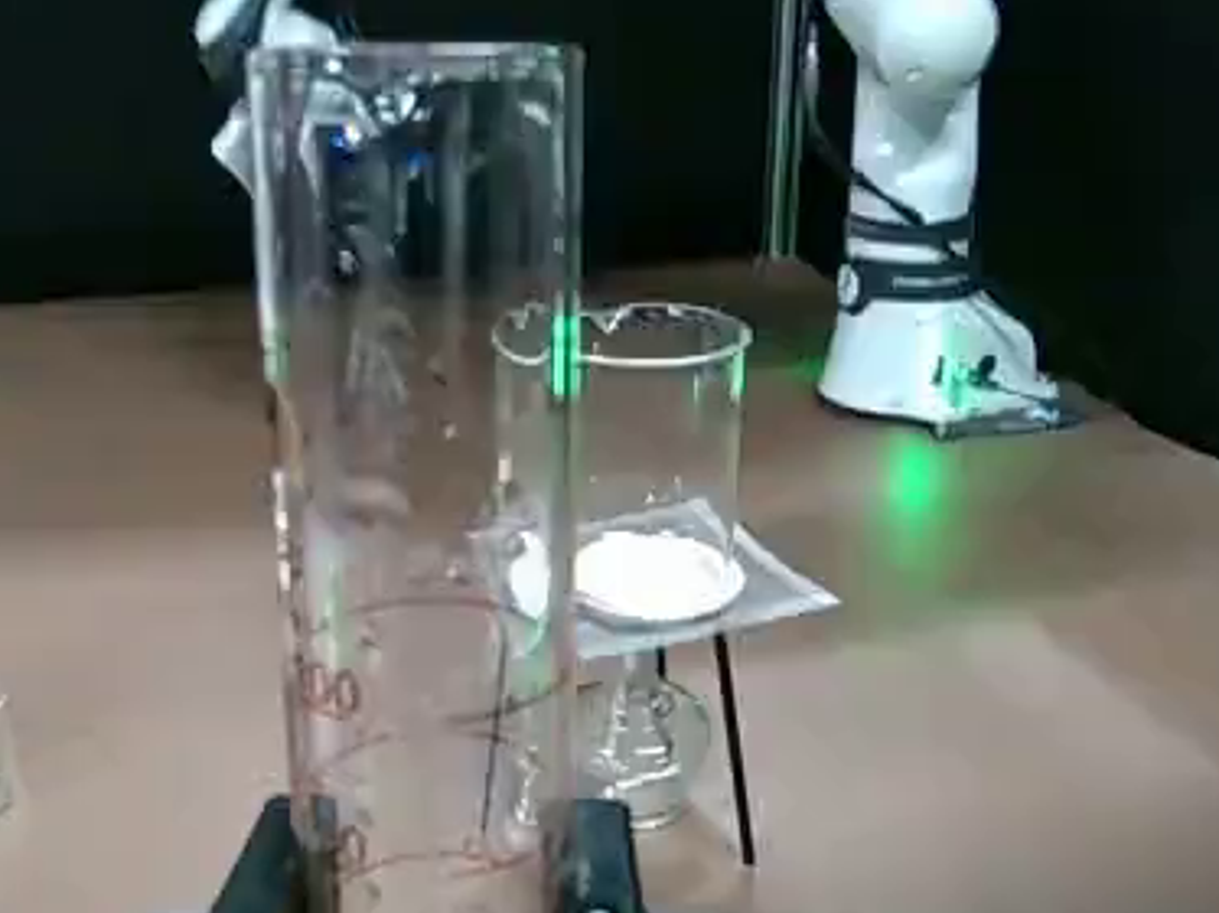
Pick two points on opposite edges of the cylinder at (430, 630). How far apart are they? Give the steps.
Actual size ≈ 2.9 cm
Endpoints: (285, 630), (572, 630)
Size in the image = 572 - 285 = 287 px
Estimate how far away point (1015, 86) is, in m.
1.296
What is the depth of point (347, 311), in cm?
11.6
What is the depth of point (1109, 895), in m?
0.570
